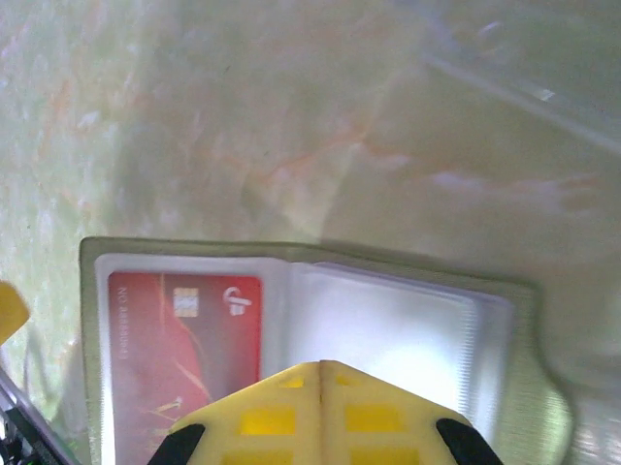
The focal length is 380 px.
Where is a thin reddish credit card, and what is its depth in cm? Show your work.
Position in the image: (186, 329)
Edges: (111, 368), (259, 368)
Size in the image = 259 - 111 = 148 px
Actual size: about 5.3 cm
Distance from the camera = focal length * actual size / size in the image = 380 * 5.3 / 148 = 13.6 cm
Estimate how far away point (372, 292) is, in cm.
13.0
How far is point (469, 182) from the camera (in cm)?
11.0
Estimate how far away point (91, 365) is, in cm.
13.6
